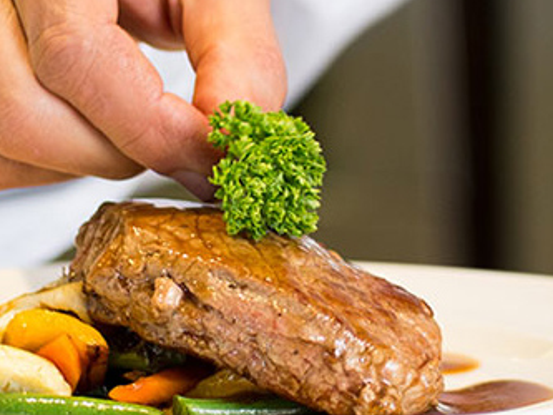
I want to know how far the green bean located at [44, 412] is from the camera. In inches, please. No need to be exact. 19
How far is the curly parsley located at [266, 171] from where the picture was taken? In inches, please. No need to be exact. 20
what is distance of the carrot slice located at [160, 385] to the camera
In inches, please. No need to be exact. 20
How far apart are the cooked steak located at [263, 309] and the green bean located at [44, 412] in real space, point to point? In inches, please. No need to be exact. 3
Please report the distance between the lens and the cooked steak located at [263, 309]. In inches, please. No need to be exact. 19
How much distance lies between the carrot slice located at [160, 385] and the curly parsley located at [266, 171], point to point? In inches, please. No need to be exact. 3
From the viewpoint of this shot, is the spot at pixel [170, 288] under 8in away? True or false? false
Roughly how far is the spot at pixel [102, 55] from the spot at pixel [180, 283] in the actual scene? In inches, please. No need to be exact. 3
